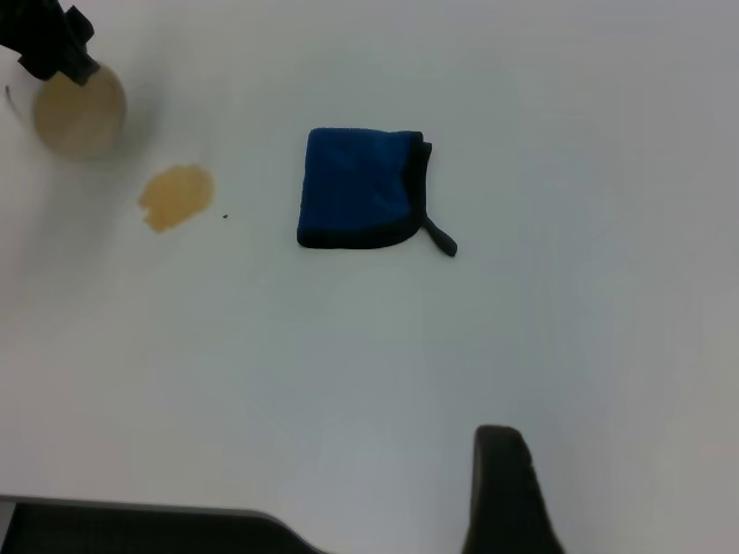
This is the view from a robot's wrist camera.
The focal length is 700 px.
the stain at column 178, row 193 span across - 6.0 cm
